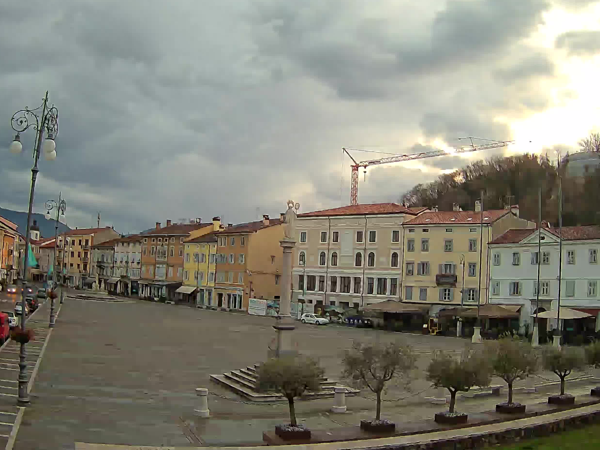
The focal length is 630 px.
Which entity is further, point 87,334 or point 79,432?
point 87,334

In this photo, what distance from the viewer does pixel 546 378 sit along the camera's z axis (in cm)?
2916

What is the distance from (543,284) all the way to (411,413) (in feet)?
129

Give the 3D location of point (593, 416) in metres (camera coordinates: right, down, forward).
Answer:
(8.88, 5.79, 18.64)

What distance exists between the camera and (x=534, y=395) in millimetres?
24205

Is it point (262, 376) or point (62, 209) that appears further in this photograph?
point (62, 209)

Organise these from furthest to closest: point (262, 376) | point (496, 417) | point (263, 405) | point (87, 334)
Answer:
point (87, 334) > point (263, 405) > point (496, 417) > point (262, 376)

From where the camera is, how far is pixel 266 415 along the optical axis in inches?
785

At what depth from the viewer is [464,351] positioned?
19.0 metres

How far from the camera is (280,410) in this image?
21.0 m

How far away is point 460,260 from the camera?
61483 millimetres

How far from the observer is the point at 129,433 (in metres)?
16.6

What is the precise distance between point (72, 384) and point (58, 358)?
7072mm

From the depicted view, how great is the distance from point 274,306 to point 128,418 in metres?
56.1

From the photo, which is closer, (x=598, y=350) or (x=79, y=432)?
(x=79, y=432)

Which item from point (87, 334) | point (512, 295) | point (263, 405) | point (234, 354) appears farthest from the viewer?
point (512, 295)

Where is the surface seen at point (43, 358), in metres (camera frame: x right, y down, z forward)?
(-11.84, 6.17, 29.57)

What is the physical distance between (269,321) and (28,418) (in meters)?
48.4

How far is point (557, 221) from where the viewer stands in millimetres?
77479

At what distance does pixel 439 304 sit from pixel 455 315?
245 inches

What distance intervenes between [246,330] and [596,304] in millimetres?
29194

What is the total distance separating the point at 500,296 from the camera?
58.0 meters

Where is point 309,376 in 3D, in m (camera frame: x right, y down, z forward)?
(0.25, 3.73, 15.46)
